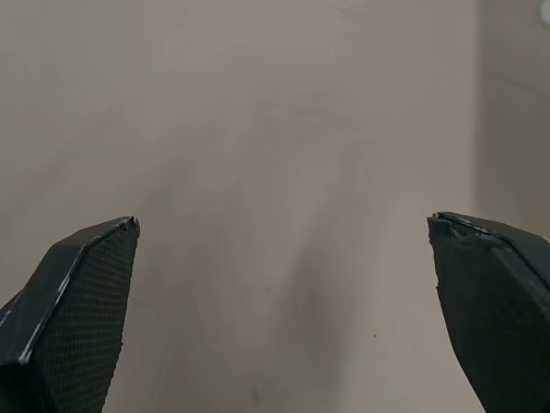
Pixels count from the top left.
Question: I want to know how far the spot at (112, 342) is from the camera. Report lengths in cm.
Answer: 8.0 cm.

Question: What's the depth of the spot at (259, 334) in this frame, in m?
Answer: 0.151 m.

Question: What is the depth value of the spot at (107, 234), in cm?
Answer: 8.3 cm.

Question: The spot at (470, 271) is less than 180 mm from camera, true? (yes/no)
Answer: Yes.

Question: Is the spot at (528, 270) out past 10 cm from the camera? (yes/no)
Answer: No.

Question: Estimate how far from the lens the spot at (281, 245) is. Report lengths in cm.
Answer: 17.8 cm.

